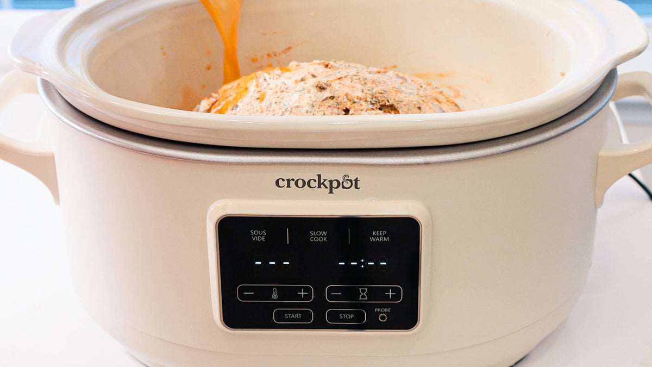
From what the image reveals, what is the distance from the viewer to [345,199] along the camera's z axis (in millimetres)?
497

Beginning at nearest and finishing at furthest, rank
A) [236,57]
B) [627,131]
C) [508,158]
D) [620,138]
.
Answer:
[508,158] < [236,57] < [620,138] < [627,131]

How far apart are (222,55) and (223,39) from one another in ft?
0.20

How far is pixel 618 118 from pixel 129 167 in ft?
2.74

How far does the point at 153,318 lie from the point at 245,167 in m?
0.17

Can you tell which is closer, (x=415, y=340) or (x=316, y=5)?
(x=415, y=340)

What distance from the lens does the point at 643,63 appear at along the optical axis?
129cm

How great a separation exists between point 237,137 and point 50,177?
27 centimetres

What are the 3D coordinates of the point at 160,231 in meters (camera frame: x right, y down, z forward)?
(-0.13, 0.04, 0.52)

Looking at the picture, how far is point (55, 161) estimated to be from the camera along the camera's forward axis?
614 millimetres

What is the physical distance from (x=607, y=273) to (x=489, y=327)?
275 millimetres

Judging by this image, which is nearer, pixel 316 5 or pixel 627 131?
pixel 316 5

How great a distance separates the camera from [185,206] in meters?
0.51

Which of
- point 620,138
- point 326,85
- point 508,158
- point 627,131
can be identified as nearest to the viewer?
point 508,158

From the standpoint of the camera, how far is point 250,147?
49 centimetres

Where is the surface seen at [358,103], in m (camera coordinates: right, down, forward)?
(0.03, -0.08, 0.65)

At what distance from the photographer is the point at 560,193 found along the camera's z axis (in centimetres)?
53

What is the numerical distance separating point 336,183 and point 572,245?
22 cm

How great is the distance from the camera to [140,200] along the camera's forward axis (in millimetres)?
517

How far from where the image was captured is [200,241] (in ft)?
1.71

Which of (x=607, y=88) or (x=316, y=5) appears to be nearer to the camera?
(x=607, y=88)

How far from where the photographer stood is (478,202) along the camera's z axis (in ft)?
1.65

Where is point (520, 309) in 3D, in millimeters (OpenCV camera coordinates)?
(161, 104, 561)
